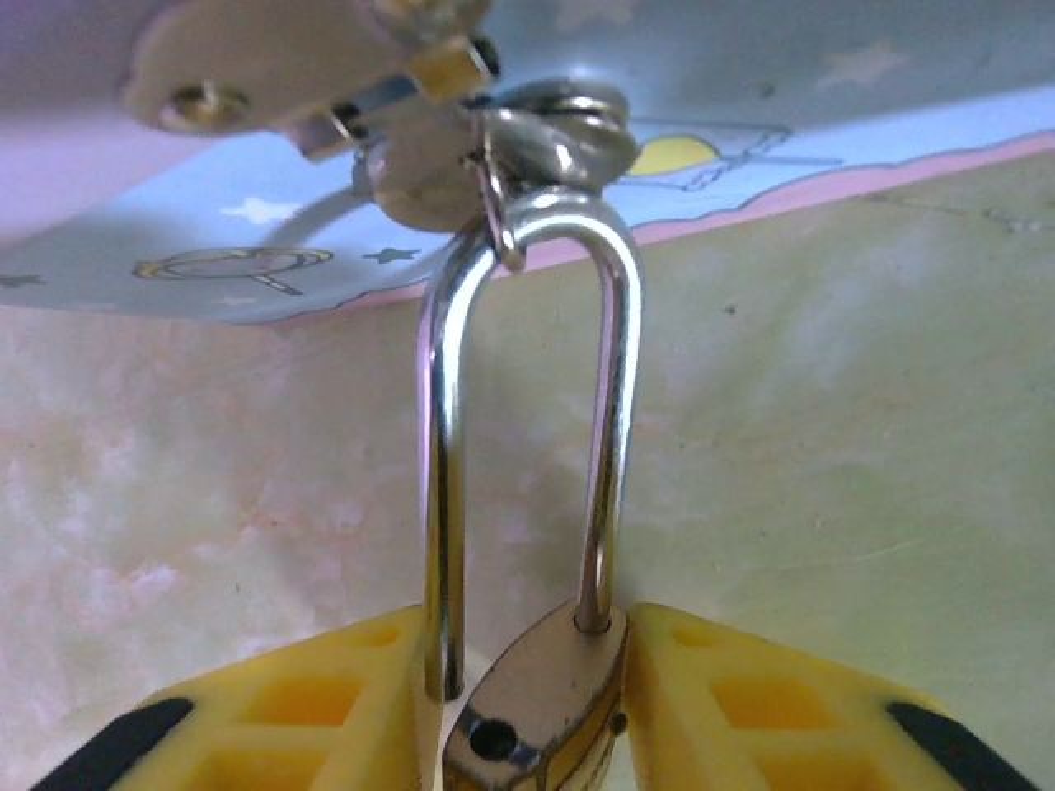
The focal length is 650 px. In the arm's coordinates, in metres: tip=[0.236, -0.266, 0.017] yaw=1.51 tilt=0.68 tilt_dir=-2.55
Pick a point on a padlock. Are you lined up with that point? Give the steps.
Padlock: at (536, 717)
Where the gripper would land if it went straight down: (550, 587)
Error right in the picture ≈ 0.010 m, after correcting for the viewing angle (in raw pixels, the point is left of the landing spot)
Error up in the picture ≈ -0.006 m
Picture right, in the arm's axes = (cos(yaw), sin(yaw)) = (cos(1.51), sin(1.51)) = (0.061, 0.998)
Picture up, in the arm's axes = (-sin(yaw), cos(yaw)) = (-0.998, 0.061)
Move = error right × picture right + error up × picture up = 0.010 × (0.061, 0.998) + (-0.006) × (-0.998, 0.061) = (0.007, 0.010) m
Target = tip + move = (0.236, -0.266) + (0.007, 0.010) = (0.243, -0.256) m
Distance to move = √(0.007² + 0.010²) = 0.012 m
Lined up (within 0.02 m)? 0.012 < 0.02, so yes
